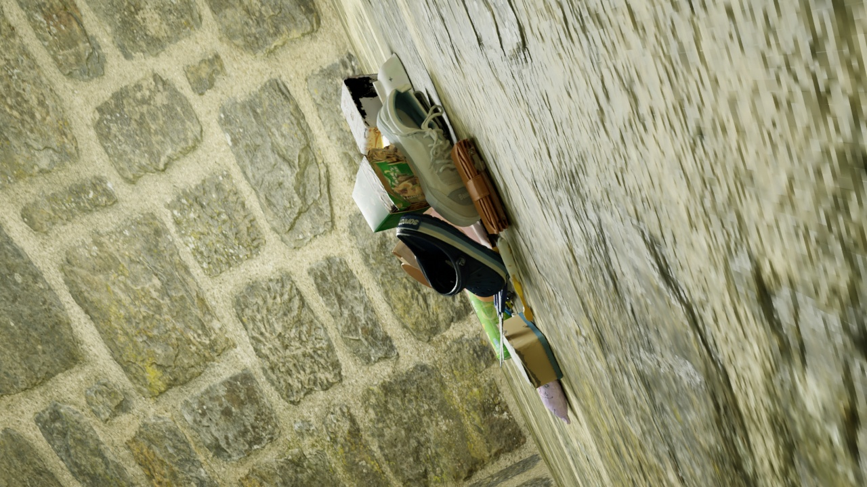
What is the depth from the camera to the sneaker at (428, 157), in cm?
93.1
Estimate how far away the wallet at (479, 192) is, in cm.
84.3
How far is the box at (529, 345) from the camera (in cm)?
107.8
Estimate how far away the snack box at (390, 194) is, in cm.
99.1
